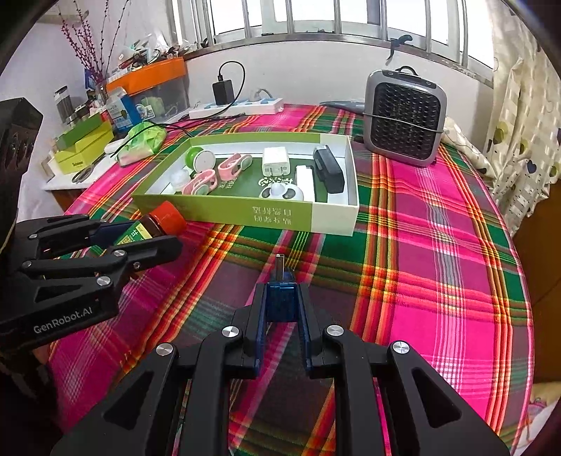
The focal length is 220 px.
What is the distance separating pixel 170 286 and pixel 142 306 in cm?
3.3

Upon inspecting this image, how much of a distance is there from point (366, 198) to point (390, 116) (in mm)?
128

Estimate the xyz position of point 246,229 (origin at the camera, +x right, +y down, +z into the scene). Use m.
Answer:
(-0.030, -0.005, 0.199)

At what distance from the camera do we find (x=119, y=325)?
0.136 m

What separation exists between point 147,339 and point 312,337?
0.135 metres

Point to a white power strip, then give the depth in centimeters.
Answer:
[238,106], 44.4 centimeters

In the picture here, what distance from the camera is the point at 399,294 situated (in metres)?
0.141

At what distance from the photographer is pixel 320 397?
0.102 meters

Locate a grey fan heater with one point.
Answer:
(403, 116)

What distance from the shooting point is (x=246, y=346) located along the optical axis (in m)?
0.073

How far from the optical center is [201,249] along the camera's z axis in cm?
18.8

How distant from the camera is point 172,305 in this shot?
15.1cm

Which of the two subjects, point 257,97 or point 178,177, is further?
point 257,97

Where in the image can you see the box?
(280,218)

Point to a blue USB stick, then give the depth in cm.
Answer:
[280,294], 10.9 cm

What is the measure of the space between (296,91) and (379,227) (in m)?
0.578

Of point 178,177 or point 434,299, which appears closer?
point 434,299

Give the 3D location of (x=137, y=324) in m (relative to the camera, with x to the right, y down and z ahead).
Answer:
(-0.117, 0.073, 0.138)

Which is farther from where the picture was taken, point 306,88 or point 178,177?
point 306,88

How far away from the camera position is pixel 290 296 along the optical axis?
0.109 meters

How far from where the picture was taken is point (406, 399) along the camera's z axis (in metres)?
0.041
